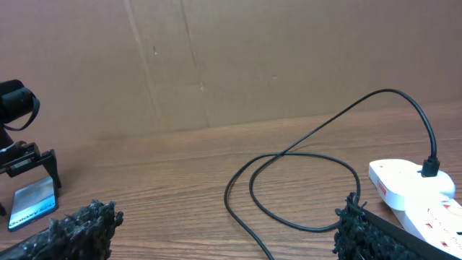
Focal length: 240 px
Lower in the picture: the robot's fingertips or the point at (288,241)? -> The point at (288,241) is lower in the picture.
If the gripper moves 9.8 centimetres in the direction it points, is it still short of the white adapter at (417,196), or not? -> Yes.
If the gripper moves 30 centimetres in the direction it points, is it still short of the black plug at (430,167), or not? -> No.
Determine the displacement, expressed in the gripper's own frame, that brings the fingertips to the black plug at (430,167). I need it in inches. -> Using the gripper's own axes, the move from the fingertips to the black plug at (430,167) is 8.9 inches to the right, 3.0 inches down and 5.9 inches forward.
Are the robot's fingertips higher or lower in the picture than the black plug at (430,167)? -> The robot's fingertips are lower in the picture.
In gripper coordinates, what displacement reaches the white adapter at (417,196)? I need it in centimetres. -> Move the gripper 21.1 centimetres to the right, 10.5 centimetres down and 13.5 centimetres forward.
